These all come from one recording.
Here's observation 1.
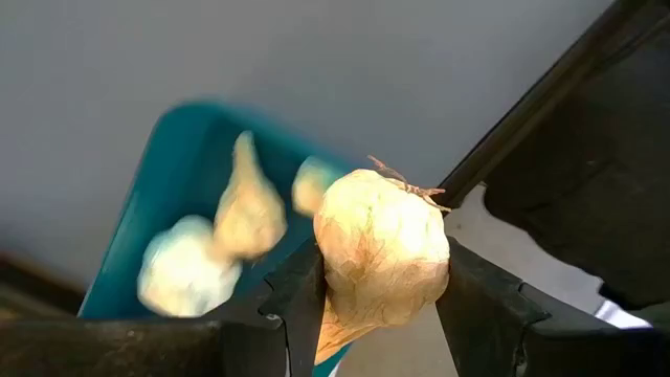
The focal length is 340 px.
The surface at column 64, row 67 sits 7.0 inches from the camera.
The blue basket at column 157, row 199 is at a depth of 6.7 inches.
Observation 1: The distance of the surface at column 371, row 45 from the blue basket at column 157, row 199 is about 5.6 inches.
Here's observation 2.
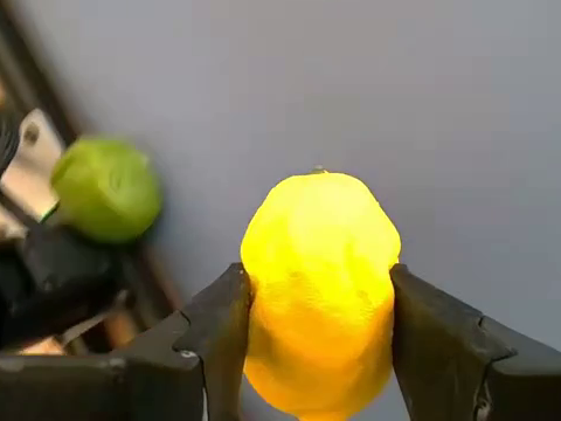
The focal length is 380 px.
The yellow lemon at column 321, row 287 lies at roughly 3.5 inches from the camera.
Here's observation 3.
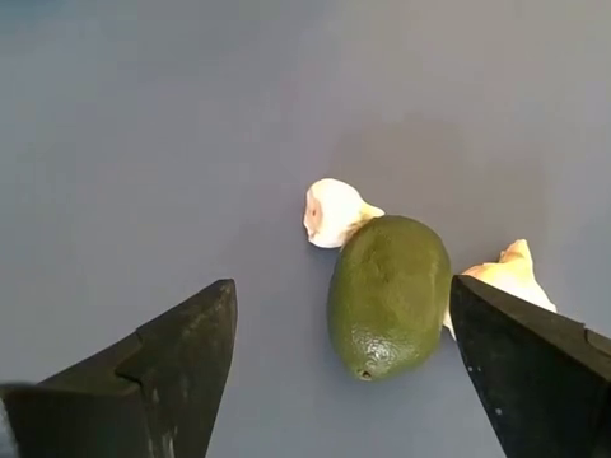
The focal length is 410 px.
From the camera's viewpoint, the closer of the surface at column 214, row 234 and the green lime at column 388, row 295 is the green lime at column 388, row 295.
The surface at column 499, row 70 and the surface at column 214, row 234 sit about 8.2 inches from each other.
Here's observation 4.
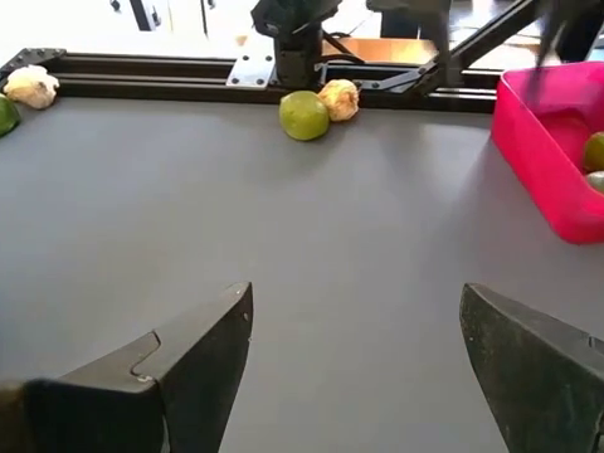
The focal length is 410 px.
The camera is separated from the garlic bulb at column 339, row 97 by 17.3 inches.
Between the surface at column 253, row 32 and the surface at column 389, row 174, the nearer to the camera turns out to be the surface at column 389, row 174.
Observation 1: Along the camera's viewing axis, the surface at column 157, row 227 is 7.4 inches out.
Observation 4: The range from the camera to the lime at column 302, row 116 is 16.8 inches.
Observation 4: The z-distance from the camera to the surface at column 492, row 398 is 3.4 inches.
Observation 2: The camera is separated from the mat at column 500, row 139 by 6.6 inches.
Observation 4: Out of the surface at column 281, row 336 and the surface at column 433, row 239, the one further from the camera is the surface at column 433, row 239.
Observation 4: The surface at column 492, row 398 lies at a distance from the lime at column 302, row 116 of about 14.8 inches.
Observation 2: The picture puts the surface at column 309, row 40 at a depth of 7.2 inches.
